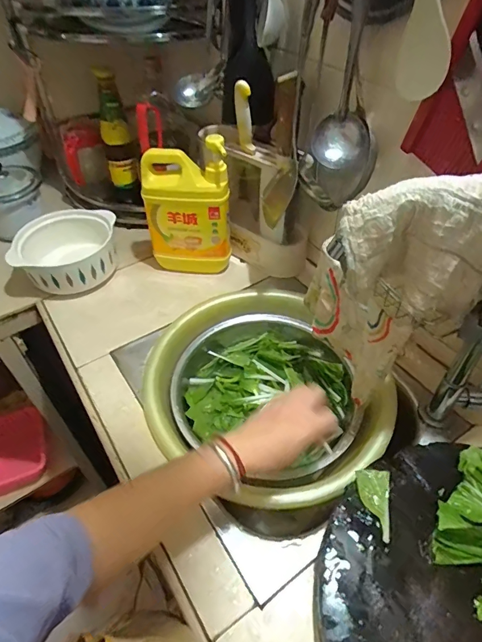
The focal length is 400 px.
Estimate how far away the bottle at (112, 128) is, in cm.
84.6
